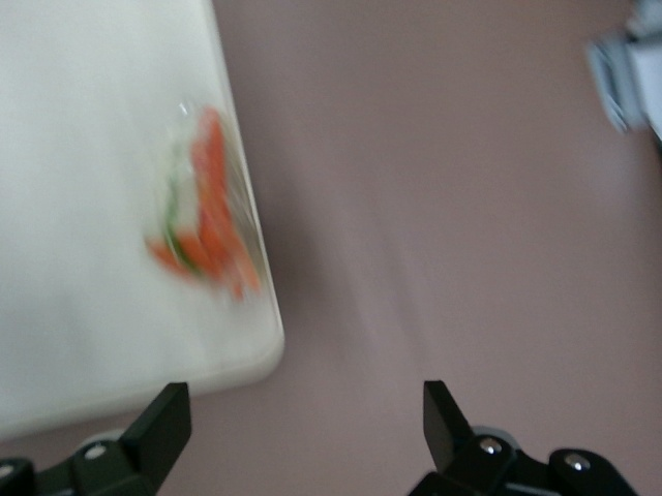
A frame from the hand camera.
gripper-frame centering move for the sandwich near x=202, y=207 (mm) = 87 left; 66 up
